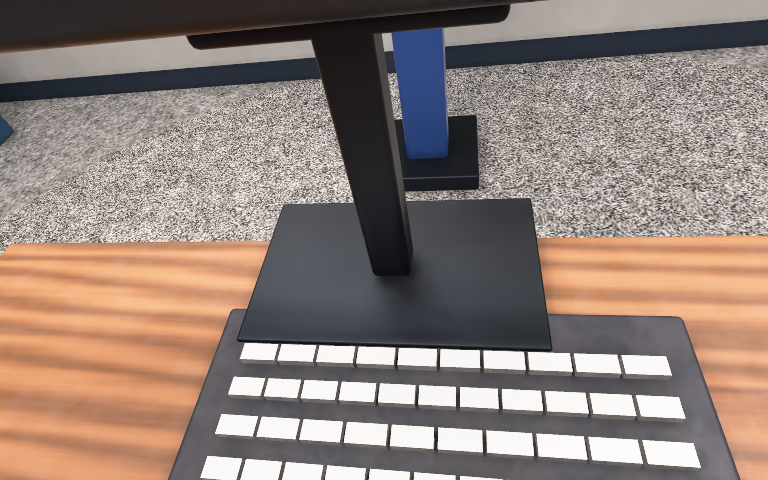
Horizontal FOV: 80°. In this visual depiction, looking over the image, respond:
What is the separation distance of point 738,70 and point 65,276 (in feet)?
9.31

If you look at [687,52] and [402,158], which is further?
[687,52]

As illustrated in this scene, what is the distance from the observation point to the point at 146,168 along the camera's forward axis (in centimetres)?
238.4

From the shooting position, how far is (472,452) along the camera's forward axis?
1.683 ft

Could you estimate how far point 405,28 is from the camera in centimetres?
40.1

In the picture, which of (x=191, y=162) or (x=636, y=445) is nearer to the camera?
(x=636, y=445)

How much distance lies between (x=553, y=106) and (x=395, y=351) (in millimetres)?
1994

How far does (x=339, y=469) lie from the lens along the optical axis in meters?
0.52

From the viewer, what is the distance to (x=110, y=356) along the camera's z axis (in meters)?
0.71

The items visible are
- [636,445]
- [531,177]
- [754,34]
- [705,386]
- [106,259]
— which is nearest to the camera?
[636,445]

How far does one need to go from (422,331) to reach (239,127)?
7.219ft

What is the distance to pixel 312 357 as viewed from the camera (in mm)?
615

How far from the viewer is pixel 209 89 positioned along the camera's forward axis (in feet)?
9.33

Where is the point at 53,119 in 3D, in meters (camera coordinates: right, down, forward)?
(-2.085, -0.760, 2.876)

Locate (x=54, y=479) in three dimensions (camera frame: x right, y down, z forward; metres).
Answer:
(-0.430, 0.313, 0.595)

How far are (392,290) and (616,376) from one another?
1.018ft

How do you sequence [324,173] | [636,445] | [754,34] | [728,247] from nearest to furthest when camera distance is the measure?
[636,445] < [728,247] < [324,173] < [754,34]

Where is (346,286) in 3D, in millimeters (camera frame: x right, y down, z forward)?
(-57, 71, 695)

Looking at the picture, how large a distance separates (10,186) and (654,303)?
119.00 inches

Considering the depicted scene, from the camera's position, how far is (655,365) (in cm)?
54.4

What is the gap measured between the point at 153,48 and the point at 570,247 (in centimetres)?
284.3

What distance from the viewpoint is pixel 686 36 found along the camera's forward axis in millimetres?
2332
